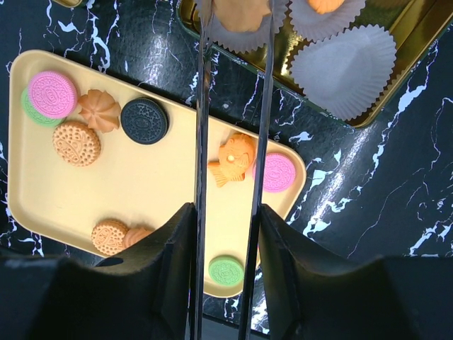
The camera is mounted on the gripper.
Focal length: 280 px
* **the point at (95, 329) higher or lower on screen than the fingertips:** Lower.
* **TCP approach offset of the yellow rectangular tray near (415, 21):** 0.154 m.
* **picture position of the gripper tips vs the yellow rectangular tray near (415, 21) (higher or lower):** Lower.
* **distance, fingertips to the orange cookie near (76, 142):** 0.216 m.
